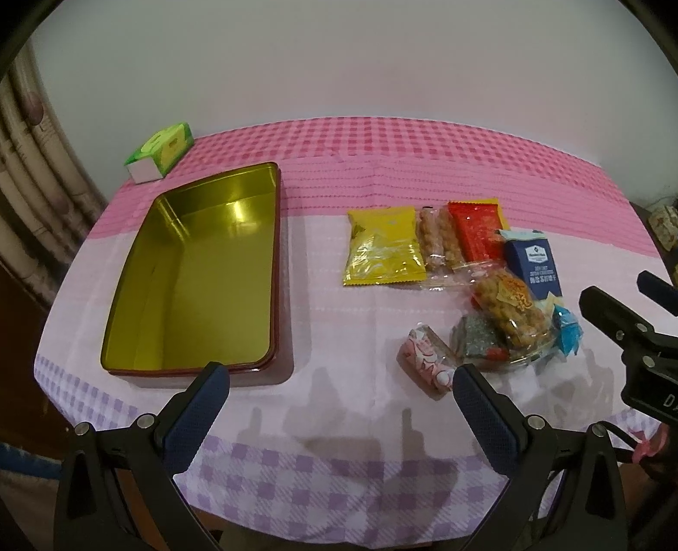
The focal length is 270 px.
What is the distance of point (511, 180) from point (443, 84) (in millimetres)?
233

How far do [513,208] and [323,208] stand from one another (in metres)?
0.251

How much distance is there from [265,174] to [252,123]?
0.293 metres

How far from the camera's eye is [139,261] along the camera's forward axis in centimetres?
23.9

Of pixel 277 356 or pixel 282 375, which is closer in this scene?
pixel 277 356

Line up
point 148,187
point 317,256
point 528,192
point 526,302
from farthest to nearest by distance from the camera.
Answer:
point 148,187, point 528,192, point 317,256, point 526,302

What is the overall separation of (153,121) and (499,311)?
75.0 centimetres

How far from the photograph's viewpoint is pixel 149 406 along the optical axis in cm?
17.9

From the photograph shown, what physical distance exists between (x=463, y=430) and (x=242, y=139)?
0.560 metres

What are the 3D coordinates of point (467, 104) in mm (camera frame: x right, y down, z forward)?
(252, -343, 400)

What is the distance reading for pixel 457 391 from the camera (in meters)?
0.095

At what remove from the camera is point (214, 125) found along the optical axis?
1.570ft

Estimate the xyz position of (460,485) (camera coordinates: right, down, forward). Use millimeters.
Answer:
(90, 153, 133)

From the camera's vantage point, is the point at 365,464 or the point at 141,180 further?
the point at 141,180

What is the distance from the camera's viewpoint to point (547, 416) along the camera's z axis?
0.150m

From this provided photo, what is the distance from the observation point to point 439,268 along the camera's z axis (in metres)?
0.229

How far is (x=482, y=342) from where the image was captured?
0.172 metres

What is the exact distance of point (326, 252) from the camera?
265mm

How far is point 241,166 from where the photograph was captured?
383 mm

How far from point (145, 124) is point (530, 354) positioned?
0.813m

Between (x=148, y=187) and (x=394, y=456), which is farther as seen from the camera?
(x=148, y=187)

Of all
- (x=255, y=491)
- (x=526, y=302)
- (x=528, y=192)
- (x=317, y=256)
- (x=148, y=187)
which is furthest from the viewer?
(x=148, y=187)

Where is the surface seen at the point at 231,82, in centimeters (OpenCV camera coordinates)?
(-21.5, -39.2, 39.7)
